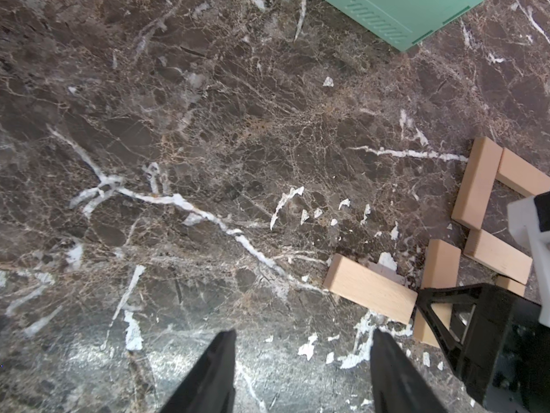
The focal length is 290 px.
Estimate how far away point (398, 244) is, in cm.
28.4
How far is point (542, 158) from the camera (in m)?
0.367
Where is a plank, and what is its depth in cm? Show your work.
Position in the image: (353, 282)
Opposite edges: (362, 305), (378, 274)
Size in the image = sqrt((378 - 362)^2 + (305 - 274)^2) = 35 px
Real size: about 2.8 cm
Depth = focal length * real size / size in the image = 290 * 2.8 / 35 = 23.2 cm
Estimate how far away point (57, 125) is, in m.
0.187
